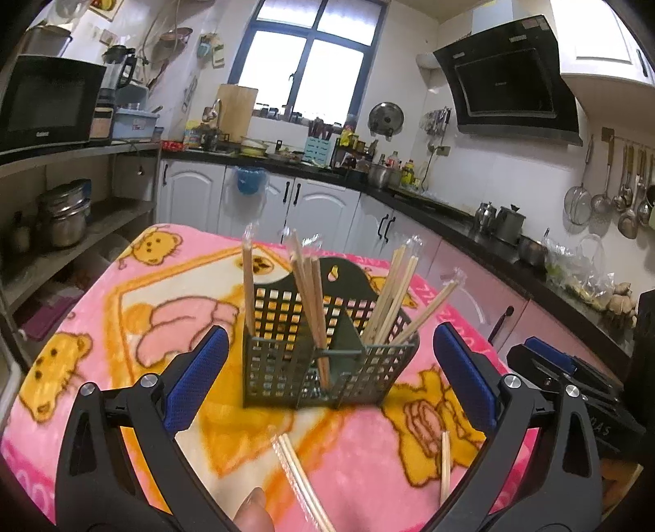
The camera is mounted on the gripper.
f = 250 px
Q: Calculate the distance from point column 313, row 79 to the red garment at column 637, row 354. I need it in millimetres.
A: Not in this picture.
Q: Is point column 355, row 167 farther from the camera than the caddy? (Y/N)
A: Y.
